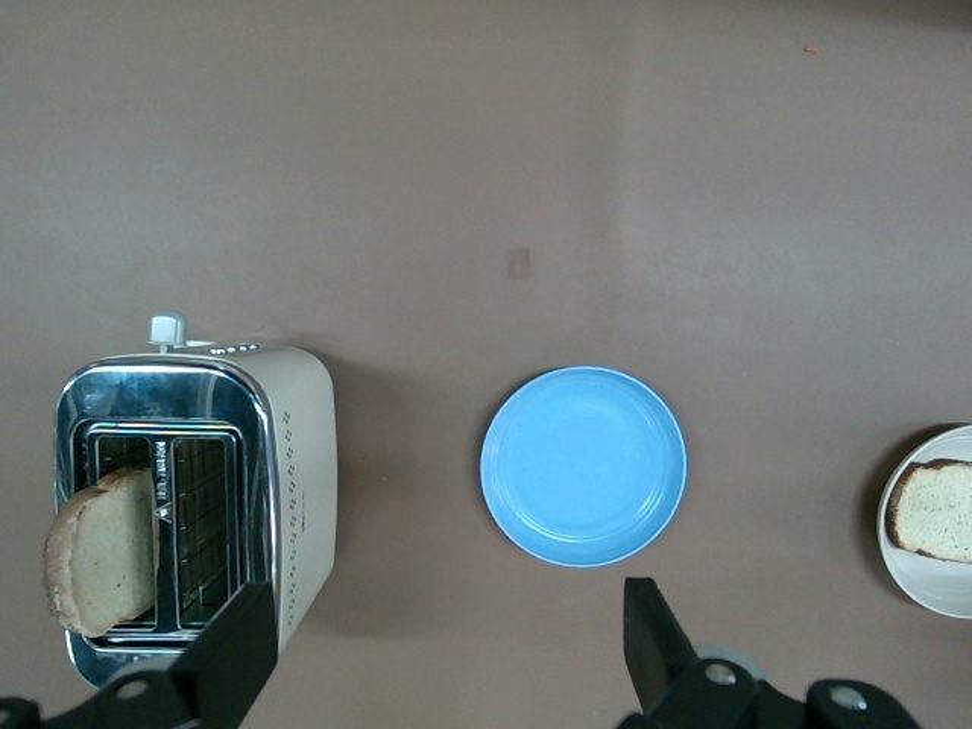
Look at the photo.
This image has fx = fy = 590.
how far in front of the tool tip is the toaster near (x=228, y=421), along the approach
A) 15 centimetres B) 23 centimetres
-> B)
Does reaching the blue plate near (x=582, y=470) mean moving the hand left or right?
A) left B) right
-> B)
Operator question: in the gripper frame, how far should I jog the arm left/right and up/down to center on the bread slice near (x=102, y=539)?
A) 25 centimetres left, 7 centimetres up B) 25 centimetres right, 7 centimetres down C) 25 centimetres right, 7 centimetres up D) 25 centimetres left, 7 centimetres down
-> D)
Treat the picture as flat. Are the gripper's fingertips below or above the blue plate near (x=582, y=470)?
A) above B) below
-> B)
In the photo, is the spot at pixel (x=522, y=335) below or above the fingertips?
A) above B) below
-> A)
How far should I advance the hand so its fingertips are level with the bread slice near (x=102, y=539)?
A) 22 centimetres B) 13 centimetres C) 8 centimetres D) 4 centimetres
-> A)
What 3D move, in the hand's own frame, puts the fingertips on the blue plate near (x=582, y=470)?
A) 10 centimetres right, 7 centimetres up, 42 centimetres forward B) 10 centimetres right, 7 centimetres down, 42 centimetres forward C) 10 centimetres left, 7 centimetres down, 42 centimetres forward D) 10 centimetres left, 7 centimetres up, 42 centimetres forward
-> B)
